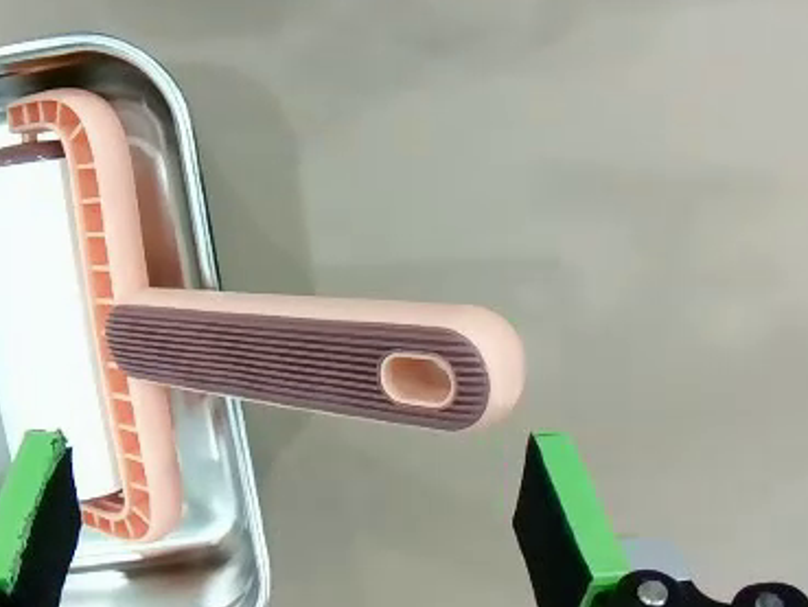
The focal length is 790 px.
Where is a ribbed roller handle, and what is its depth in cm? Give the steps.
Pixel: (316, 364)
Edges: (311, 408), (319, 296)
Span in pixels = √((319 − 311)² + (408 − 296)²) = 112 px
Real span ≈ 2.4 cm
Depth = focal length × real span / span in pixels = 790 × 2.4 / 112 = 16.9 cm
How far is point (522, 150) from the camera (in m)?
0.261
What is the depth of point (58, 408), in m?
0.221
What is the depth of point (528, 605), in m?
0.286
